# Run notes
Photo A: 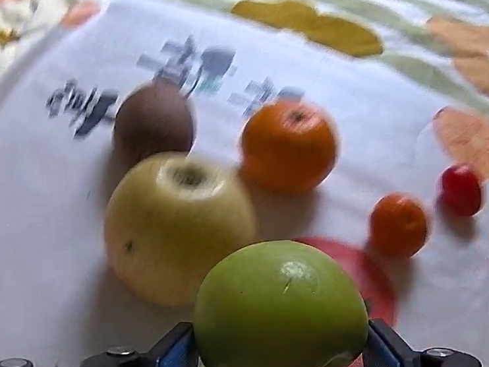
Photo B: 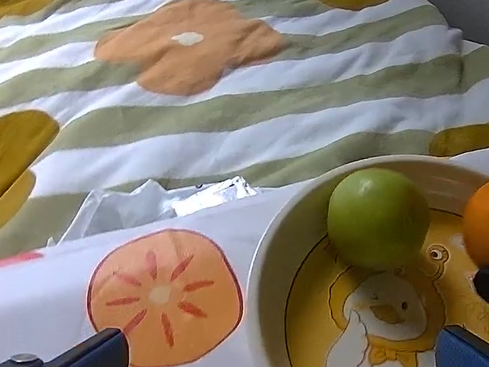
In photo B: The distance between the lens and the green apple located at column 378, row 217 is 244 mm.
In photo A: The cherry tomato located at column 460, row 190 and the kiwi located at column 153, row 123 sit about 201 mm from each other.
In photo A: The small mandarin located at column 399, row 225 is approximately 35 mm in width.
